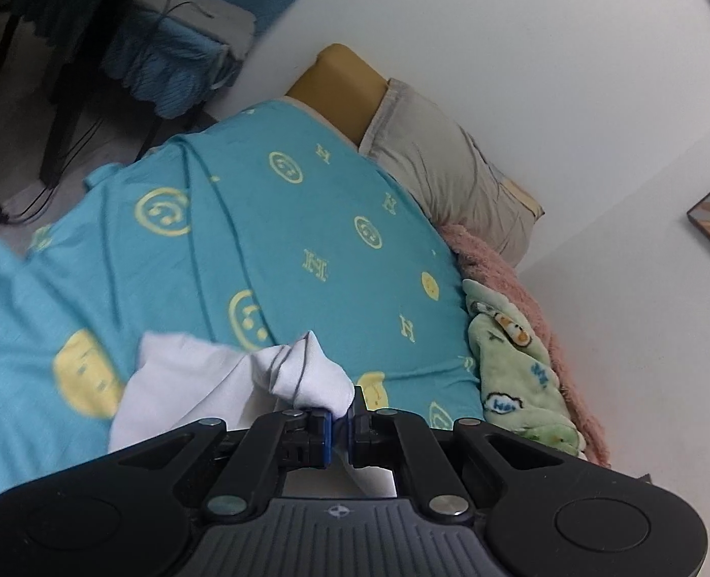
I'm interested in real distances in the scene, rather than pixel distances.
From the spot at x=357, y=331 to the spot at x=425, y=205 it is 618 mm.
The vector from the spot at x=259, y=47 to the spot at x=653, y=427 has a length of 1594 mm.
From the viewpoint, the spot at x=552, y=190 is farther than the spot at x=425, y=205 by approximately 190 mm.
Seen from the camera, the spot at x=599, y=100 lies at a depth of 988 mm.
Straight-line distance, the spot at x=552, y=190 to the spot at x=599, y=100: 396 mm.
